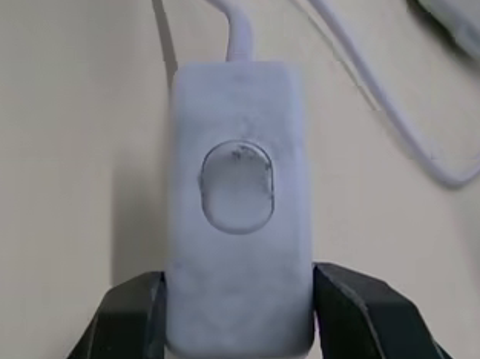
<question>Tell me the distance from the viewpoint to the switch @ (x=235, y=226). A rough figure will do.</question>
<answer>Somewhere near 10 centimetres.</answer>
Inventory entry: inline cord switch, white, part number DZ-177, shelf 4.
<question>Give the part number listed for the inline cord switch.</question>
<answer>The part number listed is DZ-177.</answer>
<question>For the switch @ (x=235, y=226), is its width over 3 centimetres? Yes or no?</question>
<answer>no</answer>
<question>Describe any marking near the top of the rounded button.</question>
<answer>Dark smudges or scuffs.</answer>
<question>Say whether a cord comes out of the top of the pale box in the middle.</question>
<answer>Yes, it does.</answer>
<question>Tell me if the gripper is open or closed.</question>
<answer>Closed around an object.</answer>
